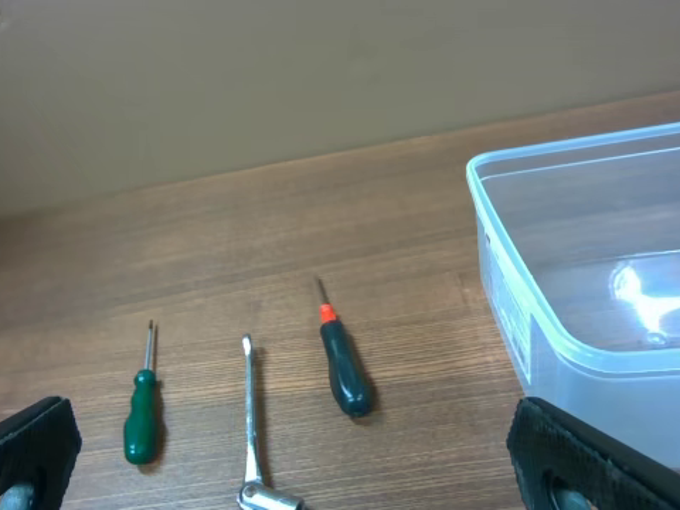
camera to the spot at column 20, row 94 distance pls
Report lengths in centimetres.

52.3

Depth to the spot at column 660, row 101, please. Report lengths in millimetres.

570

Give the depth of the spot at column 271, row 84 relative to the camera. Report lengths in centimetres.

54.6

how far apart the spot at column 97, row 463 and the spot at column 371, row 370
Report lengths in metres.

0.186

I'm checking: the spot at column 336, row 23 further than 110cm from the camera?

no

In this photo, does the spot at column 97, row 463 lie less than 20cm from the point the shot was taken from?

no

